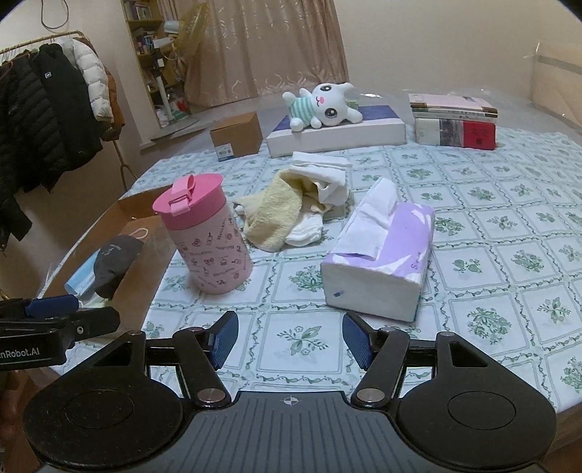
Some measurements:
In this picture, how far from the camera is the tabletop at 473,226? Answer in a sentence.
The tabletop at 473,226 is at a depth of 33.6 centimeters.
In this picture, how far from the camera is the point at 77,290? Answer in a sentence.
The point at 77,290 is at a depth of 34.3 centimeters.
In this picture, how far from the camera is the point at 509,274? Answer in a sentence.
The point at 509,274 is at a depth of 25.6 centimeters.
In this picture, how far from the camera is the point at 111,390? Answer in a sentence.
The point at 111,390 is at a depth of 5.0 centimeters.
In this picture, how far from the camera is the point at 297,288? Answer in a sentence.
The point at 297,288 is at a depth of 32.7 centimeters.
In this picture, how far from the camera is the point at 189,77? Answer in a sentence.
The point at 189,77 is at a depth of 194.8 centimeters.
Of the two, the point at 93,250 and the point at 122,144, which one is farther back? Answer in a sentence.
Of the pair the point at 93,250 and the point at 122,144, the one farther out is the point at 122,144.
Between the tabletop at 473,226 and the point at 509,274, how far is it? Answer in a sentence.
The distance from the point at 509,274 to the tabletop at 473,226 is 10.4 centimeters.
